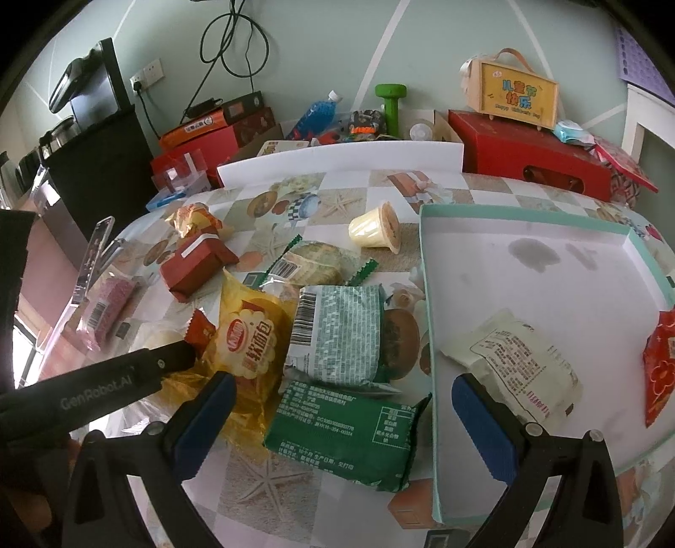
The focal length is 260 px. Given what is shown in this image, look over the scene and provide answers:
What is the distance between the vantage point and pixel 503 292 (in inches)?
6.65

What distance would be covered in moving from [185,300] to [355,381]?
183 mm

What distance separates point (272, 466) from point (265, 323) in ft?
0.276

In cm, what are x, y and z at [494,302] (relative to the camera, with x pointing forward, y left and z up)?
(16.5, -11.0, -0.4)

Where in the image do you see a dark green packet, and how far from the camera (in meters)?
[345,434], 0.109 meters

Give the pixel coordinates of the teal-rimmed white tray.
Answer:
(424, 294)

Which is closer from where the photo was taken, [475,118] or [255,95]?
[475,118]

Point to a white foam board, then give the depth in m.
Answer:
[338,159], 0.341 m

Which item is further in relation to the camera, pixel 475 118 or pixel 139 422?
pixel 475 118

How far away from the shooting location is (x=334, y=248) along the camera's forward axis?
8.14 inches

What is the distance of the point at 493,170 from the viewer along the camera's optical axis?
334 millimetres

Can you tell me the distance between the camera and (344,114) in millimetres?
520

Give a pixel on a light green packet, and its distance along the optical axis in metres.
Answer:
[338, 332], 0.139 metres

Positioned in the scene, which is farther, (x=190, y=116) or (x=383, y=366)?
(x=190, y=116)

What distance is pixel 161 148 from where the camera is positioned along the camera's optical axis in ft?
1.532

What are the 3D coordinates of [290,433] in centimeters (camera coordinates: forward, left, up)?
(11.2, 2.5, -6.6)

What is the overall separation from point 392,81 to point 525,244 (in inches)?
20.68

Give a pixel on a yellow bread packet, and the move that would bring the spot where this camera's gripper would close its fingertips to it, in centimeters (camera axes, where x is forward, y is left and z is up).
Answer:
[249,337], offset (0.1, 5.0, 1.6)

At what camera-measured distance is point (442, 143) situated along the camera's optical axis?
0.296 metres

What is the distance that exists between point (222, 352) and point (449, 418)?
0.419 feet

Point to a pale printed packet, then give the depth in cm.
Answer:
(510, 366), 11.7 cm

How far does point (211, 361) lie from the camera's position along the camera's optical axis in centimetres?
12.6

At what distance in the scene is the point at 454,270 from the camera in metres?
0.189
